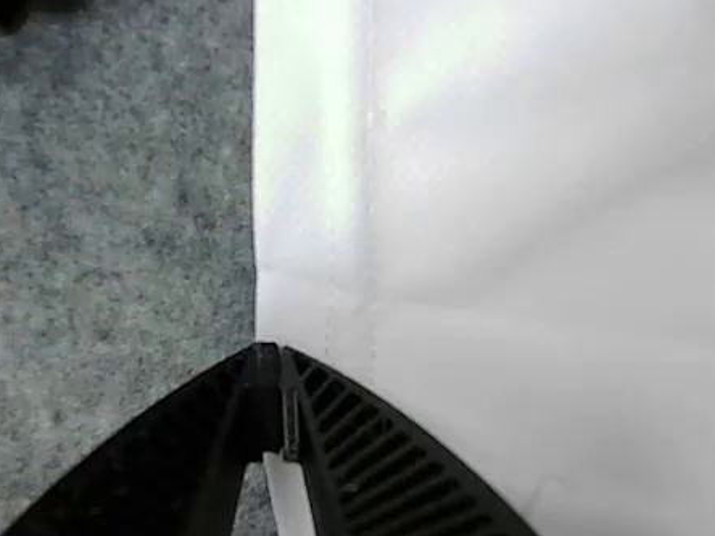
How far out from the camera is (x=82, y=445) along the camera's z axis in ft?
0.43

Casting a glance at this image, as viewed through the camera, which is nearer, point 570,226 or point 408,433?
point 408,433

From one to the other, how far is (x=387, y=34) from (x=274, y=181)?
3.0 centimetres

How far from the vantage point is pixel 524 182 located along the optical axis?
123 millimetres

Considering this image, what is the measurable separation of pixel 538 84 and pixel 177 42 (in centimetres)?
6.0

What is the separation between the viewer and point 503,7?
0.390 feet

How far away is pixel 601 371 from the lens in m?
0.13

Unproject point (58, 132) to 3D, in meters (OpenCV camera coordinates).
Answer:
(-0.050, -0.023, 0.120)

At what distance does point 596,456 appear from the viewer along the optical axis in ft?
0.43

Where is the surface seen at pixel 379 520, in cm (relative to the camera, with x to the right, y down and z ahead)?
(0.3, 3.0, 8.9)

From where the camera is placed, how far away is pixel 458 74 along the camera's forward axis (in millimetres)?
120

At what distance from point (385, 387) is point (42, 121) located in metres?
0.07

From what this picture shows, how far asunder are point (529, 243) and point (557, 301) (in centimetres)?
1.2

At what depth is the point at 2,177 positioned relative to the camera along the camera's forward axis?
0.12 meters

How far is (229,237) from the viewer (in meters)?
0.12

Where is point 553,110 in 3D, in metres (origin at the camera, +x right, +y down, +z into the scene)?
(0.032, -0.026, 0.121)

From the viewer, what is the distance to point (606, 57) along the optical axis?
12.1 cm

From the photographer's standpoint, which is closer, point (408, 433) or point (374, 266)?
point (408, 433)

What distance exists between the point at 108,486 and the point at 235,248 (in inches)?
1.87

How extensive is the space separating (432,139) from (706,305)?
0.05m
